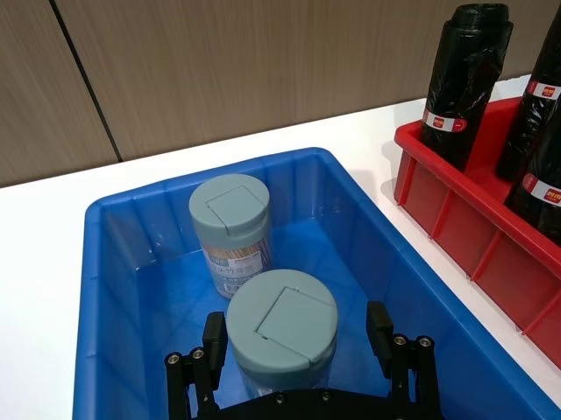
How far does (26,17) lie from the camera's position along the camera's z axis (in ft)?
0.95

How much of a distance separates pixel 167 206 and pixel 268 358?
148mm

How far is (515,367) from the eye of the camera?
5.53 inches

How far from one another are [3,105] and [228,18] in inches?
9.00

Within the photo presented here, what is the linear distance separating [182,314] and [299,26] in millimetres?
316

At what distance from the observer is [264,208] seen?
0.20 metres

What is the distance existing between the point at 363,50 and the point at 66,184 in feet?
1.22

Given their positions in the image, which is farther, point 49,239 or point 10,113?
point 10,113

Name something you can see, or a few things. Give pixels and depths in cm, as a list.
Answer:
- blue box (175, 199): 24.4 cm

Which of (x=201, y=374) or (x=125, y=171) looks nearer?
(x=201, y=374)

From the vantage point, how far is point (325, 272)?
263mm

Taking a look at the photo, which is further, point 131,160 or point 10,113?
point 131,160

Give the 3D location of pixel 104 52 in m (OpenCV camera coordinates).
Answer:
(-0.168, -0.145, 0.324)

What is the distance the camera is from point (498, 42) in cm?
21.6

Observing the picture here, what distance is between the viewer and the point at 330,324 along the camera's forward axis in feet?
0.46

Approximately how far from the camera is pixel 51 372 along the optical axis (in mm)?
220

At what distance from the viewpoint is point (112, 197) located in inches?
9.04

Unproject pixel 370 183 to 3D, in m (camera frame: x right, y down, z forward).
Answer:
(0.090, -0.023, 0.354)
